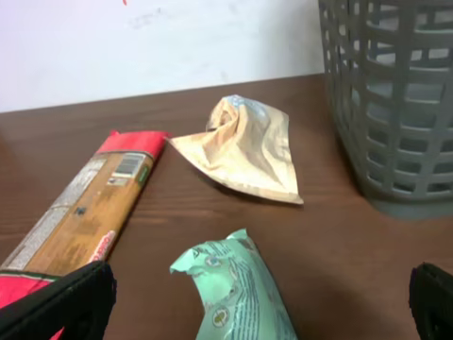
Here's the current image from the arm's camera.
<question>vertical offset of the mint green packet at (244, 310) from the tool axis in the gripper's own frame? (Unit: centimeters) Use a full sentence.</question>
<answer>For the arm to point straight at the mint green packet at (244, 310), its up/down shift in gripper coordinates is 9.6 cm down.</answer>
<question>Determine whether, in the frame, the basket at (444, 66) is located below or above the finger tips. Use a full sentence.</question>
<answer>The basket at (444, 66) appears above the finger tips in the frame.</answer>
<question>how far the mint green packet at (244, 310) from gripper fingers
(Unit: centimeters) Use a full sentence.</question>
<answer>The distance separating the mint green packet at (244, 310) from the fingertips is 11.7 cm.</answer>
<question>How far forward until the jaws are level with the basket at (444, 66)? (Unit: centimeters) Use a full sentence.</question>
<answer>To be level with the basket at (444, 66), the gripper must still advance 13.2 cm.</answer>
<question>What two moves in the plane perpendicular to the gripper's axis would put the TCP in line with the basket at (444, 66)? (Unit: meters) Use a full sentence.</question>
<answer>The sideways and vertical offset from the gripper's axis to the basket at (444, 66) is 0.117 m to the right and 0.047 m up.</answer>
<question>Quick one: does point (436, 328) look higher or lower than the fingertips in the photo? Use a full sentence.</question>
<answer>Point (436, 328) is lower in the photo.</answer>
